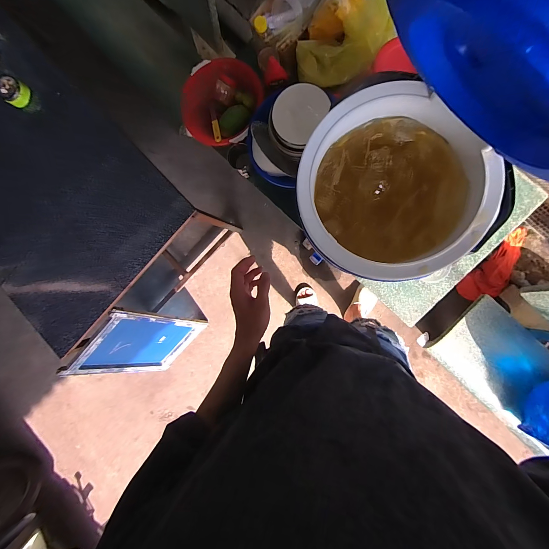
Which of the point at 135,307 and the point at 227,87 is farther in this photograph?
the point at 135,307

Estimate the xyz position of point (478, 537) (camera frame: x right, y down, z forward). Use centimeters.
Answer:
(15.0, 19.4, 20.1)

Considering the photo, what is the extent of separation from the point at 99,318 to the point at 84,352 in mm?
243

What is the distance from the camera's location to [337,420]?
30.4cm

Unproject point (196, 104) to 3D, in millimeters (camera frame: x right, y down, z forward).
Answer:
(-254, -554, 890)

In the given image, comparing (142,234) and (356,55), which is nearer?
(356,55)

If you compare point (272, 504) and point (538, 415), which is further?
point (538, 415)

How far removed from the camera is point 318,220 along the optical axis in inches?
18.17

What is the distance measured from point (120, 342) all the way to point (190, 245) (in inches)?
27.07

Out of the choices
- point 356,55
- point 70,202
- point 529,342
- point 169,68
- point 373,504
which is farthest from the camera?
point 169,68

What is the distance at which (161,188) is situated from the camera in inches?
39.47

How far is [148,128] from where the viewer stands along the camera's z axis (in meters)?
1.550

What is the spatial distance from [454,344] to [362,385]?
2.909 feet

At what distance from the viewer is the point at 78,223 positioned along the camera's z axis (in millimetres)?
1233

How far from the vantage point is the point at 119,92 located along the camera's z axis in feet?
4.772

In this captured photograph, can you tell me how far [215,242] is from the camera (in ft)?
5.133

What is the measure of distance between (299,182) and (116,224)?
0.919 m

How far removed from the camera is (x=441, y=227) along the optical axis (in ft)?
1.584

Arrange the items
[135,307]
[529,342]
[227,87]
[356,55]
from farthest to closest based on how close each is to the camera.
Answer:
[135,307] > [529,342] > [227,87] > [356,55]

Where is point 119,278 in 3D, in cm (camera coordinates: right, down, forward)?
(-59.6, 1.4, 105.1)

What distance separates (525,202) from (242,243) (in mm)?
1197

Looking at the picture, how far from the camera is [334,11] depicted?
2.367 ft

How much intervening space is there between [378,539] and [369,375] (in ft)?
0.754
